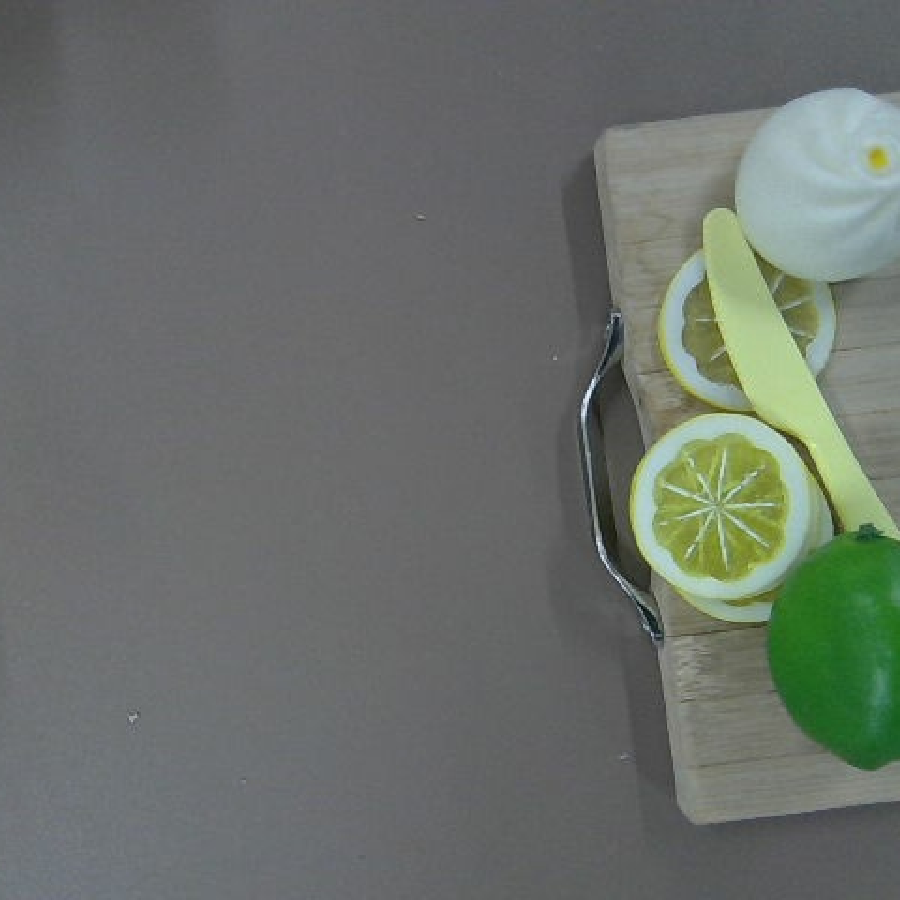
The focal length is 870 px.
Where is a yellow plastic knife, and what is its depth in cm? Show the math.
Position in the image: (777, 379)
Edges: (752, 403), (811, 372)
Size in pixels = √((811 − 752)² + (403 − 372)²) = 67 px
True size ≈ 2.1 cm
Depth = focal length × true size / size in pixels = 870 × 2.1 / 67 = 27.3 cm
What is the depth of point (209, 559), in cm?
30.8
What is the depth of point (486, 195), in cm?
30.9
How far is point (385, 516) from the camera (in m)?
0.307
